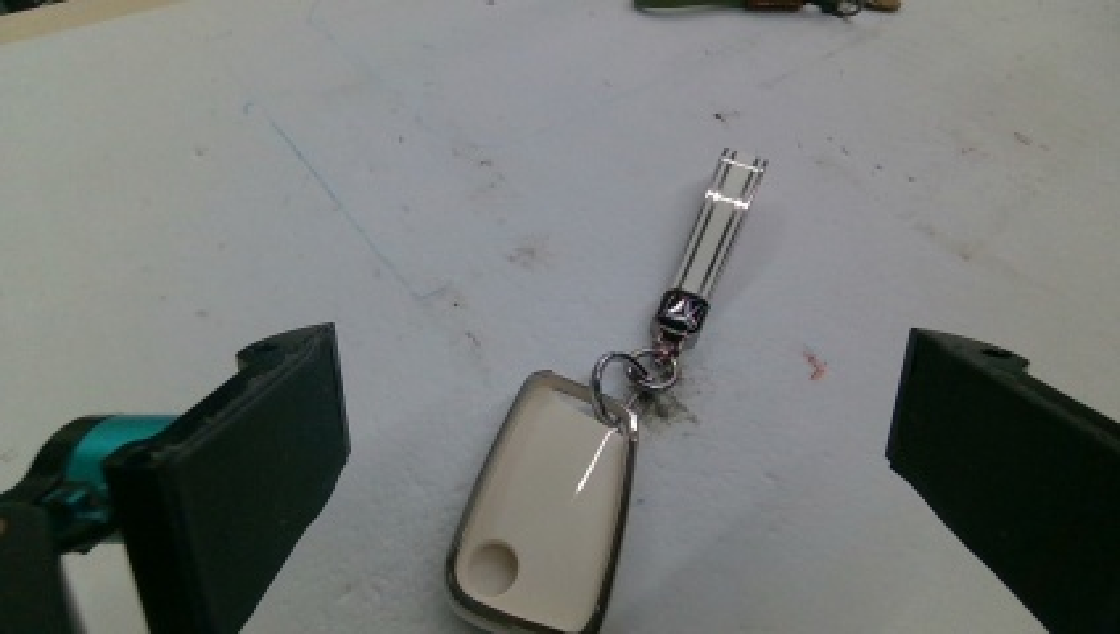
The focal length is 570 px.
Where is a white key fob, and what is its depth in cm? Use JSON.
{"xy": [537, 540], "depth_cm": 14.1}
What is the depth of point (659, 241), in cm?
22.1
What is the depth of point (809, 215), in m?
0.233
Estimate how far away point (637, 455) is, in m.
0.168
